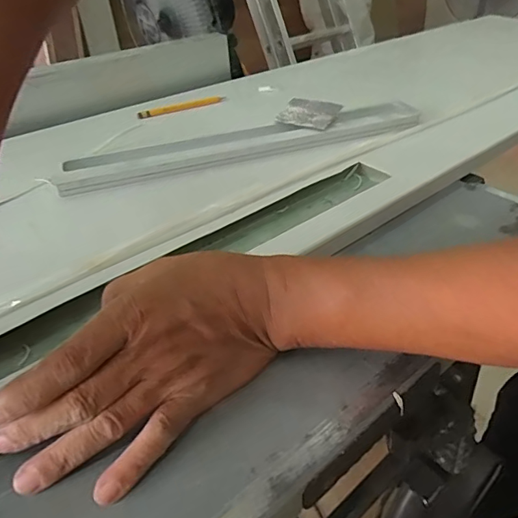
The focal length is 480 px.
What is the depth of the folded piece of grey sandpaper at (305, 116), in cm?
54.7
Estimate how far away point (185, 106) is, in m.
0.62
